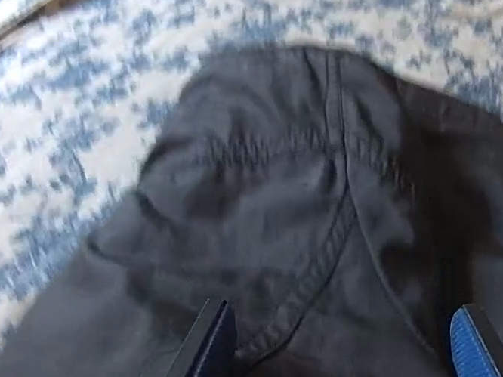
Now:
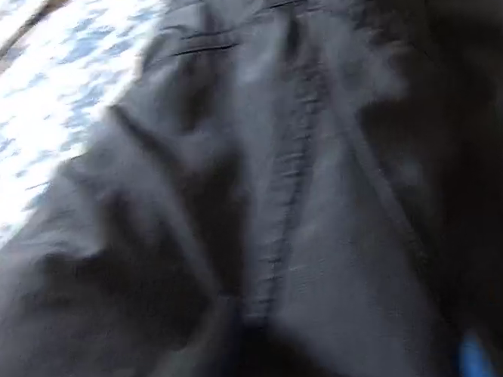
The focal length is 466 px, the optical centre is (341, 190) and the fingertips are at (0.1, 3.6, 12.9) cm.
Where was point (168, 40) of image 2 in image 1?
[195, 140]
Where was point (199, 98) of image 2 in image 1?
[224, 202]
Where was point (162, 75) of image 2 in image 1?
[192, 178]
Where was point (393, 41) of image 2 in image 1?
[407, 198]
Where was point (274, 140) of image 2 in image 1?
[304, 254]
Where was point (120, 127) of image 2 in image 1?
[147, 216]
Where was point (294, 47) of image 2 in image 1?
[329, 184]
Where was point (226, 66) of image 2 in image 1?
[253, 178]
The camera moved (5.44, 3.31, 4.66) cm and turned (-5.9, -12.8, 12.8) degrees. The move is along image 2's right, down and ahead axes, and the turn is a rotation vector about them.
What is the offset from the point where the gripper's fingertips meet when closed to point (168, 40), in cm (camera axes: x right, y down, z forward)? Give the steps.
Match in image 1: (195, 140)
Lens distortion: too large to triangulate
Depth ≈ 19.0 cm
Right of the camera ≈ -7.7 cm
Down from the camera ≈ -6.7 cm
From the fingertips = (right, down, depth) − fingertips = (-7.7, -6.7, 19.0) − (0.1, 3.6, 12.9) = (-7.8, -10.3, 6.1) cm
If I closed now, would that point be between the fingertips? no
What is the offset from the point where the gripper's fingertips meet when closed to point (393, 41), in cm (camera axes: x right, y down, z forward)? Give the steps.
Match in image 1: (407, 198)
Lens distortion: small
With the camera's turn undone = (407, 198) rotated by (5.9, 12.8, -12.8) degrees = (513, 121)
Parallax in x = 513 − 393 = 120 px
Pixels from centre = 513 − 341 = 172 px
Depth = (focal length × move right − pixels from centre × move ahead) ÷ parallax = (466 × 5.44 − 172 × 4.66) ÷ 120 = (2535.04 − 801.52) ÷ 120 = 1733.52 ÷ 120 = 14.4 cm
Right of the camera ≈ 1.7 cm
Down from the camera ≈ -4.8 cm
From the fingertips = (right, down, depth) − fingertips = (1.7, -4.8, 14.4) − (0.1, 3.6, 12.9) = (1.6, -8.4, 1.5) cm
If I closed now, would that point be between the fingertips? no
